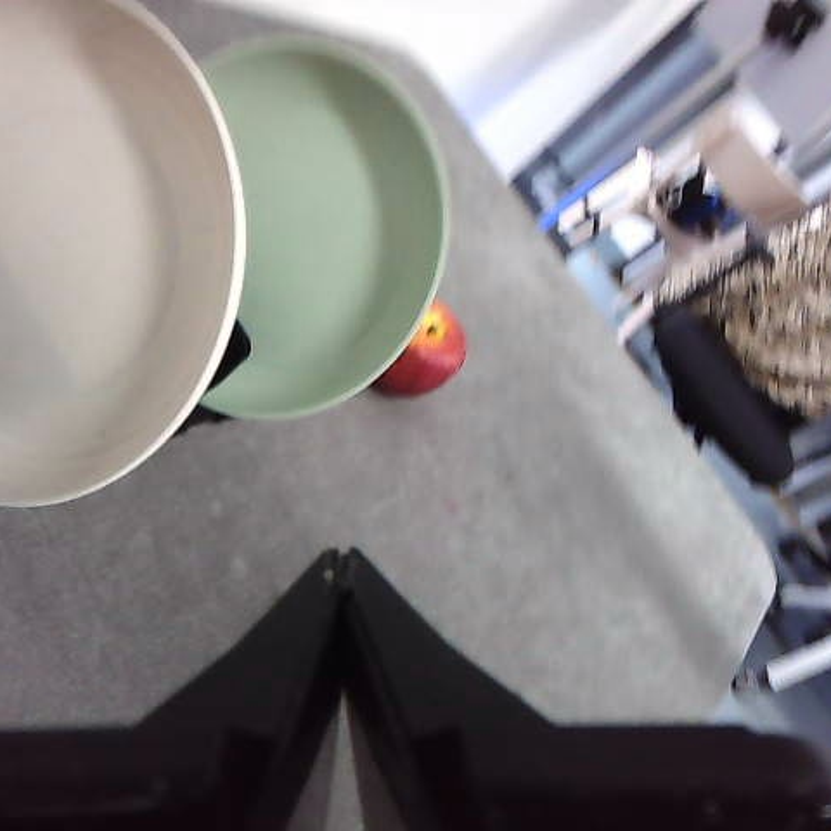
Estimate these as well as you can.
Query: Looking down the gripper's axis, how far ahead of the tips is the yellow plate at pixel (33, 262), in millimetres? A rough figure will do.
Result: The yellow plate at pixel (33, 262): 221 mm.
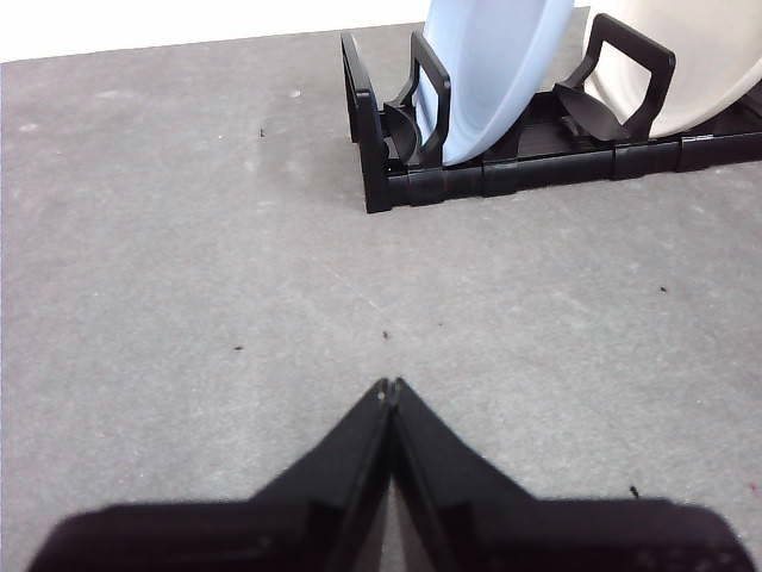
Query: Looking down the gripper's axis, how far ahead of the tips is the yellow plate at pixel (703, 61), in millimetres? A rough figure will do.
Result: The yellow plate at pixel (703, 61): 270 mm.
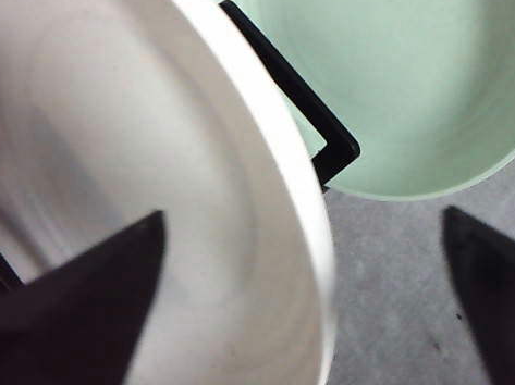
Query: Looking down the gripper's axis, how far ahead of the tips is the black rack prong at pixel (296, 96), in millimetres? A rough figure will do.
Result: The black rack prong at pixel (296, 96): 127 mm.
